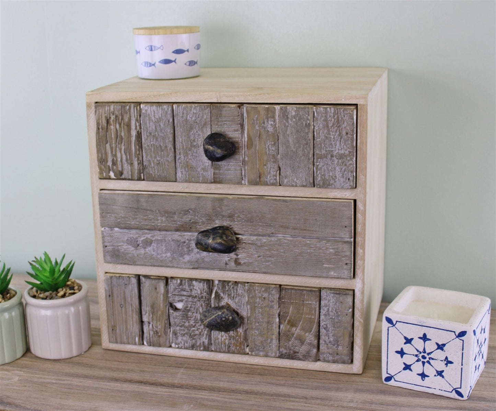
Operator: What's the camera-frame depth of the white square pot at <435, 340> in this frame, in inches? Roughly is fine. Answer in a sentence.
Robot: From the viewpoint of this photo, the white square pot at <435, 340> is 37 in away.
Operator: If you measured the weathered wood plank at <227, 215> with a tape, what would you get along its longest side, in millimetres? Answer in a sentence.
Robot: From one end to the other, the weathered wood plank at <227, 215> is roughly 273 mm.
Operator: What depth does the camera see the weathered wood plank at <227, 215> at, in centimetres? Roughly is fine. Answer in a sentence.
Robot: The weathered wood plank at <227, 215> sits 98 cm from the camera.
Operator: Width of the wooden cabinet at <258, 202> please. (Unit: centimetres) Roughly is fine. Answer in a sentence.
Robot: The estimated width of the wooden cabinet at <258, 202> is 35 cm.
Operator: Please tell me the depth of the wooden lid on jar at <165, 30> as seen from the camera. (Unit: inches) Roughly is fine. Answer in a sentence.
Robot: Seen from the camera, the wooden lid on jar at <165, 30> lies at a depth of 41 in.
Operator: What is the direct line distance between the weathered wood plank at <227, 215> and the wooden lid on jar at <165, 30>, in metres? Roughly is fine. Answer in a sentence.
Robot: The distance separating the weathered wood plank at <227, 215> and the wooden lid on jar at <165, 30> is roughly 0.24 m.
